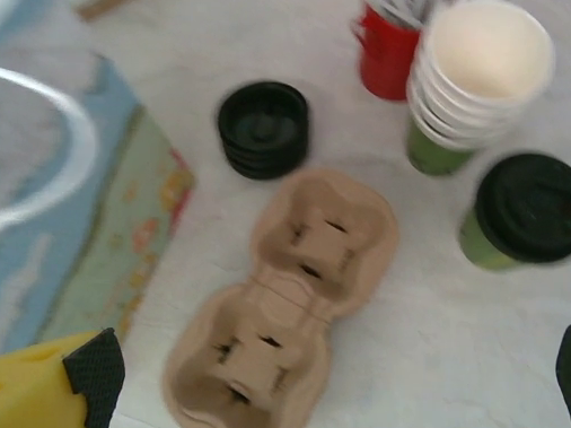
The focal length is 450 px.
Tap the black lid seen at (534, 204) on its left side, camera view. Does the black lid seen at (534, 204) end up farther or closer, relative to the brown moulded-pulp cup carrier seen at (248, 366)? Answer in JSON.
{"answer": "farther"}
Which side of the black lid seen at (534, 204) would you tap to send it away from the middle of the picture, left or right? Answer in JSON.
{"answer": "left"}
